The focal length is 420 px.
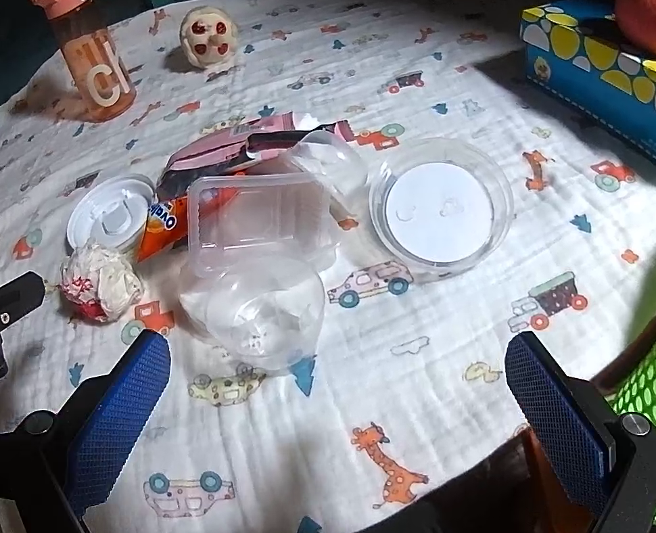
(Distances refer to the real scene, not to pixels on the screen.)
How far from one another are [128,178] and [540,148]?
37.9 centimetres

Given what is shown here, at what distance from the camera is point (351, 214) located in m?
0.286

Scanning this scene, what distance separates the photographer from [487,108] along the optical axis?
360 mm

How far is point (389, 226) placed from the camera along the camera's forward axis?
0.910 feet

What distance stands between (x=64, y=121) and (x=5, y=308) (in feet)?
1.645

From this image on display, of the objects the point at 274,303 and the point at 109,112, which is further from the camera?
the point at 109,112

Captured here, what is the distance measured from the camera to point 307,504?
0.188m

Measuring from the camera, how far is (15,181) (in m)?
0.441

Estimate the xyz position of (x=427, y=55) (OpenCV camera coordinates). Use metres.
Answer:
(0.119, -0.247, 0.439)

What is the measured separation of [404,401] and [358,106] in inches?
11.54

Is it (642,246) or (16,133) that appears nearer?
(642,246)

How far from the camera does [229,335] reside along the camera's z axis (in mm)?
255

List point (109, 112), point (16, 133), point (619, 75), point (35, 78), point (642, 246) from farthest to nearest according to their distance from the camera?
point (35, 78) → point (16, 133) → point (109, 112) → point (619, 75) → point (642, 246)

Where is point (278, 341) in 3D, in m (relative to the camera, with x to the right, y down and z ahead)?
(-0.029, 0.046, 0.248)

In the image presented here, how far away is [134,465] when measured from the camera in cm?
21.1

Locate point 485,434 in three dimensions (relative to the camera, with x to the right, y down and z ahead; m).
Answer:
(0.079, 0.088, 0.191)

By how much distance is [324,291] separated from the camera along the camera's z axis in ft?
0.888

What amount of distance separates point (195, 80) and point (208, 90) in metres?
0.050

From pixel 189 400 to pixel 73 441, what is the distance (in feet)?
0.586

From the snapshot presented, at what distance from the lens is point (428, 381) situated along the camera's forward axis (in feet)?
0.717

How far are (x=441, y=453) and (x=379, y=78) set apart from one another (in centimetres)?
38.0

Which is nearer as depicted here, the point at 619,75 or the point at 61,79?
the point at 619,75

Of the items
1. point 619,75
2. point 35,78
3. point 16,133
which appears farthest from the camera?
point 35,78
